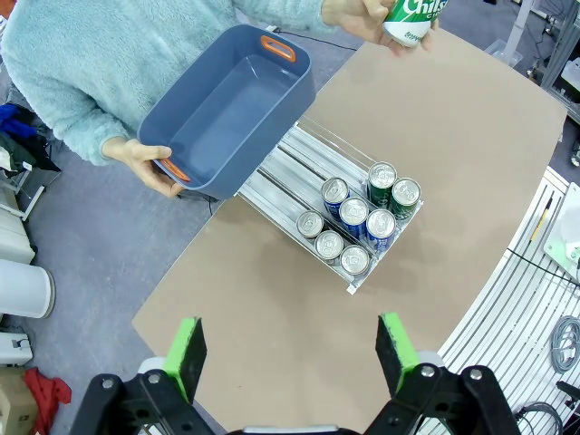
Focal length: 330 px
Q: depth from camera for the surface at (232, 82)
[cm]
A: 60.7 centimetres
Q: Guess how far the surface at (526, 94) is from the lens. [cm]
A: 67.6 centimetres
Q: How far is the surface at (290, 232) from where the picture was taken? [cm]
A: 72.2 centimetres
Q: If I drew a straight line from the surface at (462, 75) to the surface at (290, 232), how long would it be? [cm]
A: 61.8 centimetres
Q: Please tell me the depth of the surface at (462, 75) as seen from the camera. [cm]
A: 72.9 centimetres
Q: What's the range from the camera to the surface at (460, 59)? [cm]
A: 74.3 centimetres
